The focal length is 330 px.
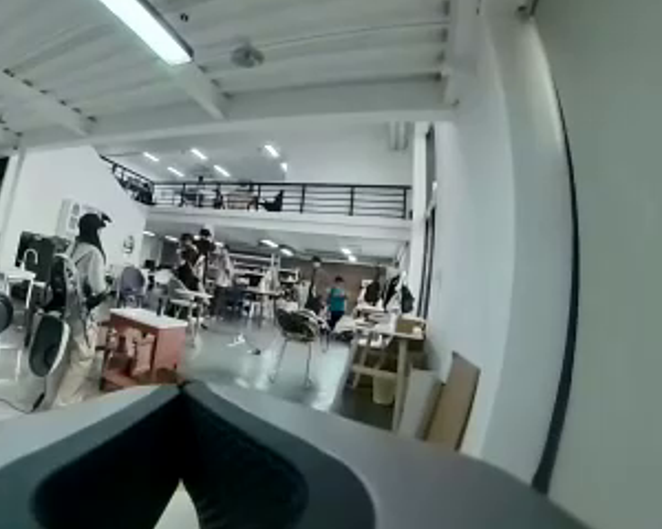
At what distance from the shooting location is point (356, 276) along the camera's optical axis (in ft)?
19.04

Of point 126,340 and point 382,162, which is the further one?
point 382,162

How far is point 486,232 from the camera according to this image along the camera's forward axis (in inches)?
70.05

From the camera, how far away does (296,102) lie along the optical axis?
2.65 metres

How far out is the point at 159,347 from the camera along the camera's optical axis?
7.990 ft

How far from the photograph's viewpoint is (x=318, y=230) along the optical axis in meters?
5.37

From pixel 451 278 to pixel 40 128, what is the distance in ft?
16.26

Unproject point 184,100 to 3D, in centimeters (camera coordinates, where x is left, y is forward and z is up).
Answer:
(132.4, 279.0, 161.6)

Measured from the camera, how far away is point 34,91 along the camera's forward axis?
2.21 m

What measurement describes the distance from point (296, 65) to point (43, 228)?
3.94 m

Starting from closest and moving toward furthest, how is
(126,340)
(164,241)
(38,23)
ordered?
(38,23) < (126,340) < (164,241)

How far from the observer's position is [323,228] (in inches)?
211.23

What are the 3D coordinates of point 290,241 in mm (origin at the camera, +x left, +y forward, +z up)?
(631, 5409, 365)

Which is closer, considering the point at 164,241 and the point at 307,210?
the point at 164,241

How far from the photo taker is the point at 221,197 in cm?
476.0

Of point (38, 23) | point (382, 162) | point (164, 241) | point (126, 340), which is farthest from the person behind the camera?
point (382, 162)

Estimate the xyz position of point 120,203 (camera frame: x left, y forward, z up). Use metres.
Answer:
(3.032, 4.178, 0.879)

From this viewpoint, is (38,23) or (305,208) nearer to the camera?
(38,23)

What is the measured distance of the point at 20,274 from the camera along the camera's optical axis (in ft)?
10.12

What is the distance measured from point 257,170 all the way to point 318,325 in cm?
262.0

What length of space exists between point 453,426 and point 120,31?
10.578 ft

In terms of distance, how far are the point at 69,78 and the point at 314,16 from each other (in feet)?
7.70

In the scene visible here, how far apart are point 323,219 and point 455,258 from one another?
305.5 cm
